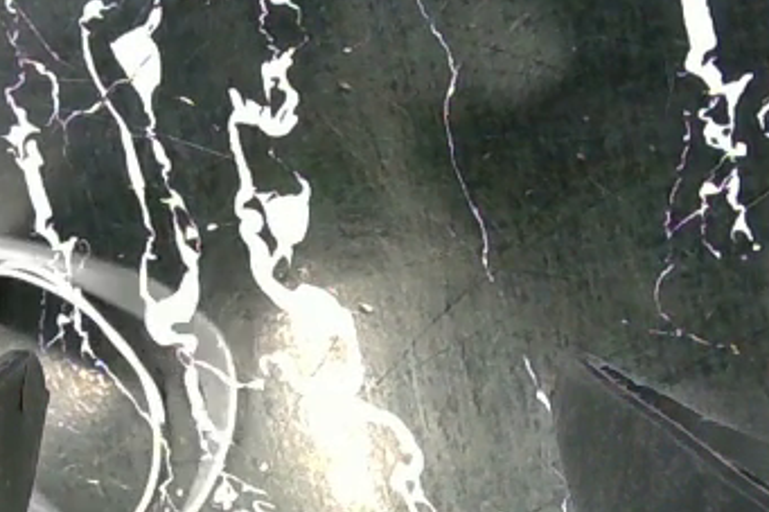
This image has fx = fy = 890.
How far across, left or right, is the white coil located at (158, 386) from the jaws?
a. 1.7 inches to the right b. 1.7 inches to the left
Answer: b
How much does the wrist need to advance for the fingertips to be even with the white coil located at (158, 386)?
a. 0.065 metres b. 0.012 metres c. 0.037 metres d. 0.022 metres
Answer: a
